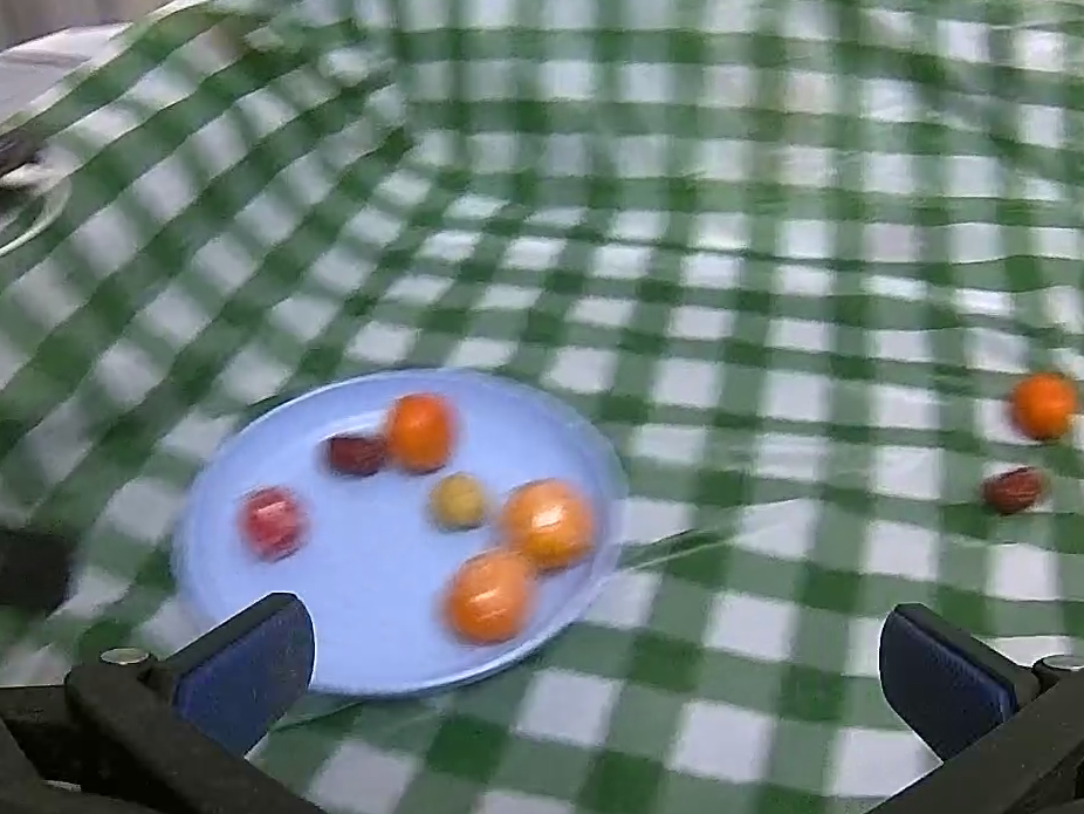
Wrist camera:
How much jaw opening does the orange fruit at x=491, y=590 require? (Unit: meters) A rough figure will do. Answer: 0.03 m
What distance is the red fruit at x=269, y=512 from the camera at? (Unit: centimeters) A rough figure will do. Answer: 37 cm
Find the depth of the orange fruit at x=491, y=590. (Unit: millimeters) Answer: 336 mm
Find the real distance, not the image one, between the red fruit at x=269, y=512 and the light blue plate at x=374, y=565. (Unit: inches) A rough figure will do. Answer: 2 in
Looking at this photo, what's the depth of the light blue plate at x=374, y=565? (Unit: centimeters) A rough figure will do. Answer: 37 cm
